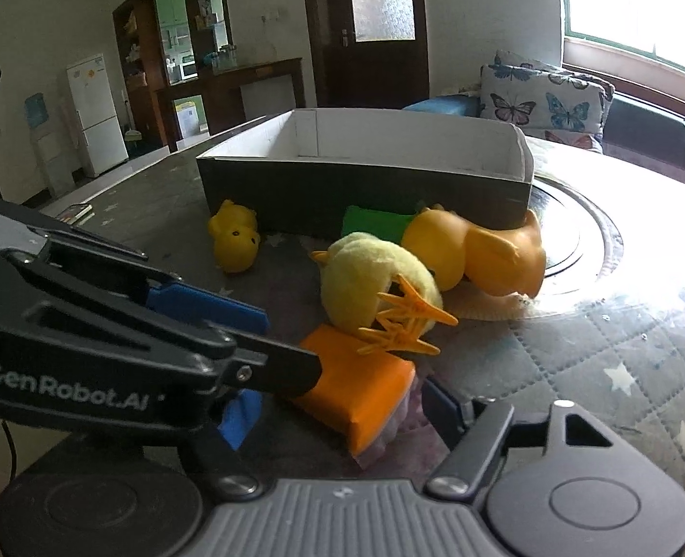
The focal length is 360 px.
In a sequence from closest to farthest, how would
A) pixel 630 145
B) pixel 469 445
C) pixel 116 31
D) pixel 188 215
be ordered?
pixel 469 445 < pixel 188 215 < pixel 630 145 < pixel 116 31

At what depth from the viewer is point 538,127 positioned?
1.302m

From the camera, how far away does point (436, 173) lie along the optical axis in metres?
0.224

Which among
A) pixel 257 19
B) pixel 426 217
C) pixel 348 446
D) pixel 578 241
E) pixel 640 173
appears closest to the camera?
pixel 348 446

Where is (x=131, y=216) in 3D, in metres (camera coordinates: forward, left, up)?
(0.400, 0.269, 0.082)

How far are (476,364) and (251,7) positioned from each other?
9.903ft

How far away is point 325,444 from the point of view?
153 mm

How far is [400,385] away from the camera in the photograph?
6.09 inches

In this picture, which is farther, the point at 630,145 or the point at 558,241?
the point at 630,145

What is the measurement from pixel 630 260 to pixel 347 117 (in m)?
0.346

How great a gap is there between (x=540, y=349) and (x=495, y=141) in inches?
10.48

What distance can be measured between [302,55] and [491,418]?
2.716m

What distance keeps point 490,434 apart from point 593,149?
1.632 m

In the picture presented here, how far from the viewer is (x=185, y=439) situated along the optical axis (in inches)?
2.64

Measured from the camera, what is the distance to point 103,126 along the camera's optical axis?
3.155 metres

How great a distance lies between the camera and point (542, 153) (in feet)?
1.519

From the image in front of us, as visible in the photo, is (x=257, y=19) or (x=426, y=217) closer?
(x=426, y=217)

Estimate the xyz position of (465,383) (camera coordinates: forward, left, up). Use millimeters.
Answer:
(172, -63, -53)

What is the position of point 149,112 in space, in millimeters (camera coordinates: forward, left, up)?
(3535, 2300, 2017)

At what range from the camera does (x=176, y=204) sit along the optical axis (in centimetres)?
40.5

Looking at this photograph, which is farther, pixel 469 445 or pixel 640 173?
pixel 640 173

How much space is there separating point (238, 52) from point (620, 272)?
10.091ft

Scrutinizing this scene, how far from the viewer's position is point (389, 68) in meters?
2.118
